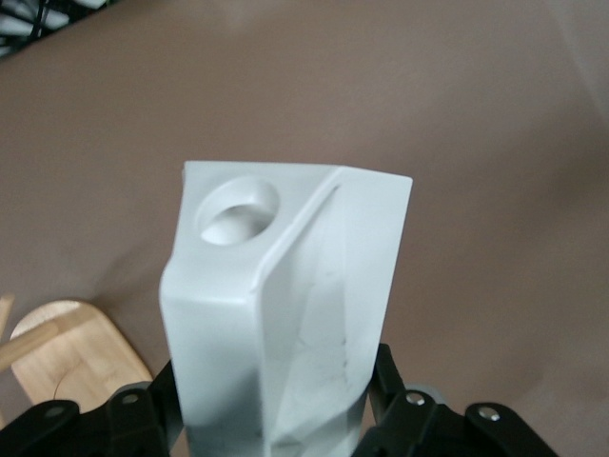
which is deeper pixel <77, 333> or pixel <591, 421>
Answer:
pixel <591, 421>
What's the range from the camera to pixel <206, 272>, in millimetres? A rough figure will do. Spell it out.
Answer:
eighty-three millimetres
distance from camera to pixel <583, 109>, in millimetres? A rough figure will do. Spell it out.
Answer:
six hundred forty-six millimetres
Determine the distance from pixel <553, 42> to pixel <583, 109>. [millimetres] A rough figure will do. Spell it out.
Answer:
one hundred twenty-nine millimetres
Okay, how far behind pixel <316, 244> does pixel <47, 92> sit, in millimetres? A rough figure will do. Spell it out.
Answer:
three hundred eighty-four millimetres
